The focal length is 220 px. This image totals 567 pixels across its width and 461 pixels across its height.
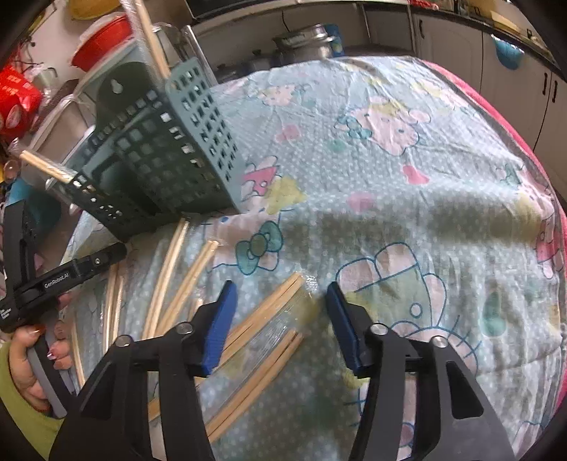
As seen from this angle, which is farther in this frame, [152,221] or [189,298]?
[152,221]

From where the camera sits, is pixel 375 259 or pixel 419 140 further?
pixel 419 140

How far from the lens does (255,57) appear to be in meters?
0.742

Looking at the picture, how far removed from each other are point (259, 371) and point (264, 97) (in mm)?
364

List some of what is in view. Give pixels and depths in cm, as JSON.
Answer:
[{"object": "tablecloth", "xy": [390, 177], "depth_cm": 15.0}, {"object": "plastic-wrapped chopsticks", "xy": [269, 312], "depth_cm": 12.5}]

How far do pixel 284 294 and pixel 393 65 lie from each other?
464 millimetres

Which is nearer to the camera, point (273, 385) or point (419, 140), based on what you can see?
point (273, 385)

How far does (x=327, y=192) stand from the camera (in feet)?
0.526

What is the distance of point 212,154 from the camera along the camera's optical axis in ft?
0.476

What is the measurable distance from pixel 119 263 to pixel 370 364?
254 mm

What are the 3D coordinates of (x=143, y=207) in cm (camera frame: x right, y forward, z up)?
(-13.3, 17.9, 2.5)

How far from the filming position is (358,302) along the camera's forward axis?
0.114 m

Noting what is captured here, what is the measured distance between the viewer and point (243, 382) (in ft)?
0.347

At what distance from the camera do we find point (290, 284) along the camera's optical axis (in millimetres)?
132

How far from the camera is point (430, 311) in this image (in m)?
0.096

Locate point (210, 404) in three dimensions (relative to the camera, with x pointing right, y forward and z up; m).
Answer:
(-0.044, 0.099, -0.107)

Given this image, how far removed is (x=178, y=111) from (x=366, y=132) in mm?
171

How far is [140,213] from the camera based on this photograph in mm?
184
